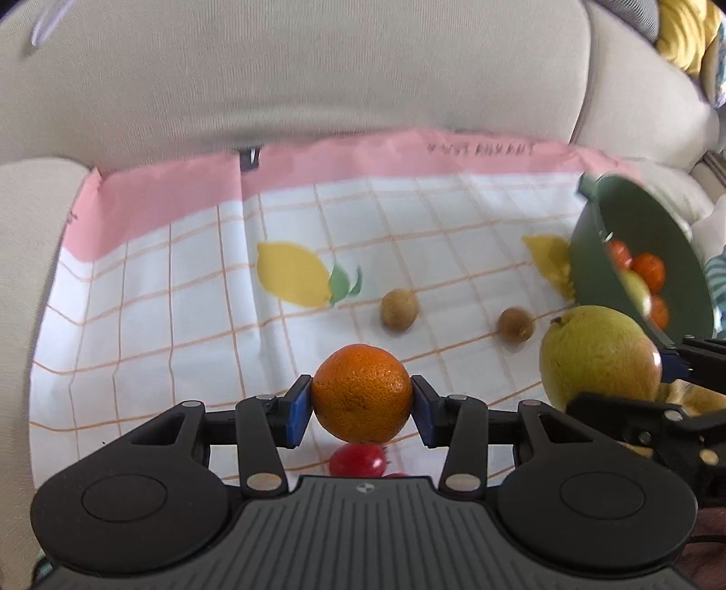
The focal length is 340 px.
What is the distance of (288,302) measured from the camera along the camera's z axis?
0.231 meters

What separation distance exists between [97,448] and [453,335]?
0.270 meters

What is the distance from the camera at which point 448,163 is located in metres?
0.332

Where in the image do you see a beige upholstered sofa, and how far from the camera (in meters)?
(290,91), 0.309 meters

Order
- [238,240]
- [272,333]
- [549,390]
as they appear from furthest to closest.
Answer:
[238,240] → [272,333] → [549,390]

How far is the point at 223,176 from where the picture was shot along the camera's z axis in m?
0.284

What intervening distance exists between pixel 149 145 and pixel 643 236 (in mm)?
572

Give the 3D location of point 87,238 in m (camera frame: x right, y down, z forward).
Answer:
(-0.280, -0.067, 0.252)

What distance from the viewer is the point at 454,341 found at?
0.239 metres

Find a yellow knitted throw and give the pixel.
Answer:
[684, 36]

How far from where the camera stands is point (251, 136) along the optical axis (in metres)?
0.331

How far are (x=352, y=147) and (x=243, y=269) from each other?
0.174 metres

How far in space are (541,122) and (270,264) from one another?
467 mm

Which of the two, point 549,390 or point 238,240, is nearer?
point 549,390

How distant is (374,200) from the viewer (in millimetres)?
286

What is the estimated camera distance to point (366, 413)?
0.122m

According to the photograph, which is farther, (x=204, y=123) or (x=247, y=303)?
(x=204, y=123)

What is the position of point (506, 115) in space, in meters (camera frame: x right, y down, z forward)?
(0.203, -0.271, 0.401)

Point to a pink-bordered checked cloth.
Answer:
(181, 282)

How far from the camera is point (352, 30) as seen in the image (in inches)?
10.96
